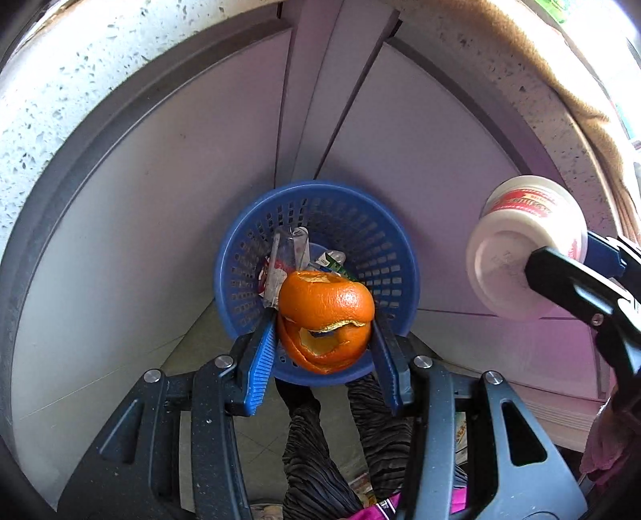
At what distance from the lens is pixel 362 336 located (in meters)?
0.098

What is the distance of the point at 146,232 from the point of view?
165 mm

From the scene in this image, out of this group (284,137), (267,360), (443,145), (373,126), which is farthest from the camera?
(284,137)

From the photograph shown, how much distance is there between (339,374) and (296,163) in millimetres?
328

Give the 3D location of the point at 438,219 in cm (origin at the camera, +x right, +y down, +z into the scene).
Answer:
(13.9, -4.1, 27.1)

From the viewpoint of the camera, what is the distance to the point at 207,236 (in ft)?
0.992

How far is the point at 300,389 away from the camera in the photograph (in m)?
0.717

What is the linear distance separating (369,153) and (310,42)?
147 millimetres

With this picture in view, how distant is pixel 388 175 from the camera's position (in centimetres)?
27.5

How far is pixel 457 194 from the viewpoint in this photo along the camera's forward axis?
0.718 ft

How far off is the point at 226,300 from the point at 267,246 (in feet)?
0.484

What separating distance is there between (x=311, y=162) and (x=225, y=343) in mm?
612

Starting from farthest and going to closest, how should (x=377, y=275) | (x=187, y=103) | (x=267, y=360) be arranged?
(x=377, y=275), (x=187, y=103), (x=267, y=360)

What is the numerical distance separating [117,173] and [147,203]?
0.050 metres

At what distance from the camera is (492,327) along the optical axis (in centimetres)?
33.6

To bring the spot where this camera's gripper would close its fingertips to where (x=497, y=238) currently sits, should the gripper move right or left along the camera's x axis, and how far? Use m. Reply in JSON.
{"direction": "right", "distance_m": 0.074}

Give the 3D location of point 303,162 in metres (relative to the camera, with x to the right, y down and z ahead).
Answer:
(-0.030, -0.147, 0.380)

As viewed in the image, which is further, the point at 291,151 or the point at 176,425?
the point at 291,151

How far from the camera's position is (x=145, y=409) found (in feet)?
0.150

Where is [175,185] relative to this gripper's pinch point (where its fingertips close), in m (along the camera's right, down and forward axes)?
(-0.113, -0.088, 0.032)

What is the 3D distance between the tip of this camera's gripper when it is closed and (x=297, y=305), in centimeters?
3.9

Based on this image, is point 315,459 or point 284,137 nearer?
point 284,137

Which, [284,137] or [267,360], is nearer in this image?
[267,360]

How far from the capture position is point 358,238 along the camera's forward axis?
385 mm

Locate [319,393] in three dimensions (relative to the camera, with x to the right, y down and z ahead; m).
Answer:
(-0.010, 0.482, 0.755)

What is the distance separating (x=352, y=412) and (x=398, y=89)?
2.186ft

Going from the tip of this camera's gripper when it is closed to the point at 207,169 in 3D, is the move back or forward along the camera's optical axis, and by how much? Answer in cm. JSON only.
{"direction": "forward", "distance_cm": 5.9}
